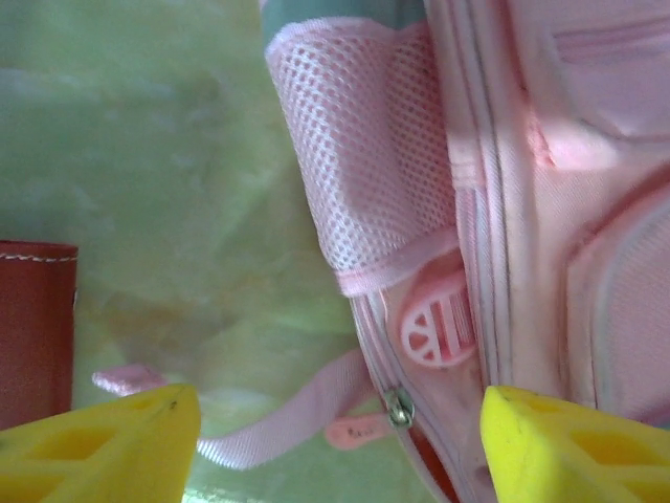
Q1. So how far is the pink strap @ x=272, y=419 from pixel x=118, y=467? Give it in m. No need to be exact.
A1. 0.09 m

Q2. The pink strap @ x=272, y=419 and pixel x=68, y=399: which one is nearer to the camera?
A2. pixel x=68, y=399

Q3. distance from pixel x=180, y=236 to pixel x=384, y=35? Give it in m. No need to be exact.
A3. 0.09 m

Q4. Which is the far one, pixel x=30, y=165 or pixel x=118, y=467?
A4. pixel x=30, y=165

